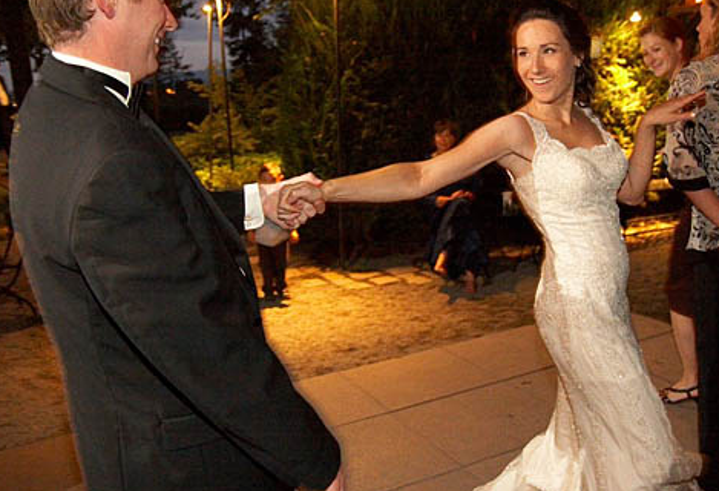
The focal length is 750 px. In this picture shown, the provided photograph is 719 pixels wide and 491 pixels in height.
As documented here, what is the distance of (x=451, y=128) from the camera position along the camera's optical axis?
24.7 ft

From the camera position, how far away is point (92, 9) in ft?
5.54

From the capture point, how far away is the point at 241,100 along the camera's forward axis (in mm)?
13916

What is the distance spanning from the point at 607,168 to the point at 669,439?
3.38 feet

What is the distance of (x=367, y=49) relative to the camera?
8786 mm

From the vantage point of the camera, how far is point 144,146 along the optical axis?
152 centimetres

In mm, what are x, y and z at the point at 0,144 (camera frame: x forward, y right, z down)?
(14382, -6572, -1852)

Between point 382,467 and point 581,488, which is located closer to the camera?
point 581,488

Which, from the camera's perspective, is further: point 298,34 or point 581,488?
point 298,34

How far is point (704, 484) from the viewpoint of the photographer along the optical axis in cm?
323

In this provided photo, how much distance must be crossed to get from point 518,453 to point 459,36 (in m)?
6.54

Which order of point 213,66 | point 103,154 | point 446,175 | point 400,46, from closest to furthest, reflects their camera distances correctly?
point 103,154, point 446,175, point 400,46, point 213,66

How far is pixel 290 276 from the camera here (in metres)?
8.20

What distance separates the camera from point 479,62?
30.4 ft

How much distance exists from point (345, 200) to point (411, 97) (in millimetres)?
6623

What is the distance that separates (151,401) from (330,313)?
510 cm

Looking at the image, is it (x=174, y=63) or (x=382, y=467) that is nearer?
(x=382, y=467)

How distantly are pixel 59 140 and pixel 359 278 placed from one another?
652cm

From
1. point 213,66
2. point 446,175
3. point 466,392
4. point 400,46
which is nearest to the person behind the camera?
point 446,175

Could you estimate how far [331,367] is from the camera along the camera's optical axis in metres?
5.36

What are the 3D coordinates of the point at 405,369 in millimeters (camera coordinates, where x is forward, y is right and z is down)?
(5068, 314, 834)

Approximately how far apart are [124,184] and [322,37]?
7.60 metres

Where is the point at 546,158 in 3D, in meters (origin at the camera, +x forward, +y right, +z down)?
(2.70, 0.69, -0.32)
